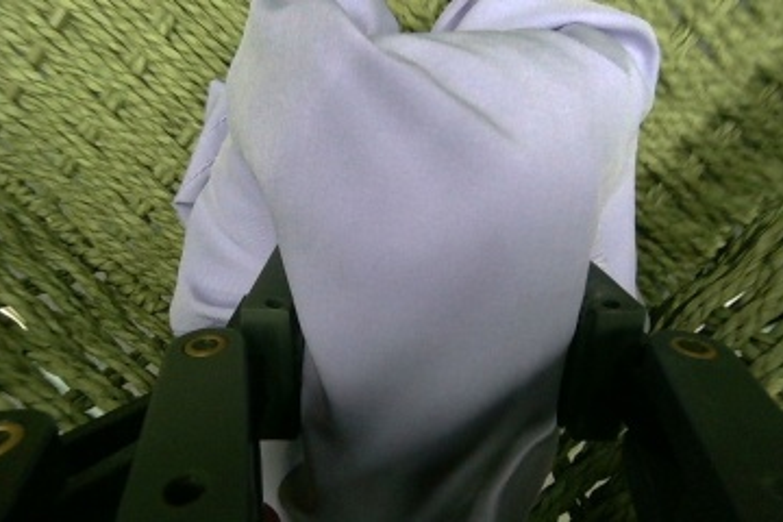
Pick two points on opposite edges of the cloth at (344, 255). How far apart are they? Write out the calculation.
Actual span: about 10.9 cm
Edge pixels: (185, 249), (633, 268)
Apparent span = sqrt((633 - 185)^2 + (268 - 249)^2) = 448 px
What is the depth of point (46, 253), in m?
0.136
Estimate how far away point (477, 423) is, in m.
0.077
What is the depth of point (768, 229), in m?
0.127
